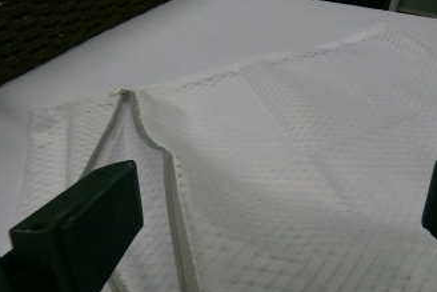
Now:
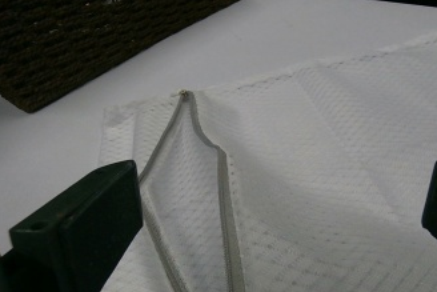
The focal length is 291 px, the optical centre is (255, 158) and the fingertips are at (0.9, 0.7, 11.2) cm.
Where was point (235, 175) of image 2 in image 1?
[183, 177]
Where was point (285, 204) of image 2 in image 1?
[237, 203]
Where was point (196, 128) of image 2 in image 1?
[139, 130]
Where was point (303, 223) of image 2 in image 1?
[256, 221]
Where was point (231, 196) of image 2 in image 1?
[179, 199]
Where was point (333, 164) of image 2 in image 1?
[283, 160]
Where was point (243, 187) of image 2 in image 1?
[192, 189]
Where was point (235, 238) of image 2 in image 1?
[186, 243]
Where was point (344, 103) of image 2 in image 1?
[290, 99]
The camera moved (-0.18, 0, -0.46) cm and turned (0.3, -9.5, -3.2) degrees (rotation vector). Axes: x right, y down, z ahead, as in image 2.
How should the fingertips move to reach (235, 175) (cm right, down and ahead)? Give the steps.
In image 1: (183, 177)
Lens distortion: small
With the camera's turn undone = (183, 177) rotated by (-0.3, 9.5, 3.2) degrees = (232, 175)
Parallax in x = 232 - 235 = -3 px, too small to triangulate
Depth ~ 20.3 cm
Right of the camera = (x - centre x) * depth / focal length = (235 - 255) * 20.3 / 291 = -1.4 cm
Down from the camera = (y - centre y) * depth / focal length = (175 - 158) * 20.3 / 291 = 1.2 cm
Offset = (right, down, depth) - fingertips = (-1.4, 1.2, 20.3) - (0.9, 0.7, 11.2) = (-2.3, 0.5, 9.1) cm
Between the fingers? no
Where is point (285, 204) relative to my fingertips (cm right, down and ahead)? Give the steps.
In image 1: (237, 203)
Lens distortion: small
With the camera's turn undone = (237, 203) rotated by (-0.3, 9.5, 3.2) degrees = (283, 205)
Parallax in x = 283 - 285 = -2 px, too small to triangulate
Depth ~ 18.7 cm
Right of the camera = (x - centre x) * depth / focal length = (285 - 255) * 18.7 / 291 = 1.9 cm
Down from the camera = (y - centre y) * depth / focal length = (204 - 158) * 18.7 / 291 = 3.0 cm
Offset = (right, down, depth) - fingertips = (1.9, 3.0, 18.7) - (0.9, 0.7, 11.2) = (1.0, 2.3, 7.5) cm
Between the fingers? no
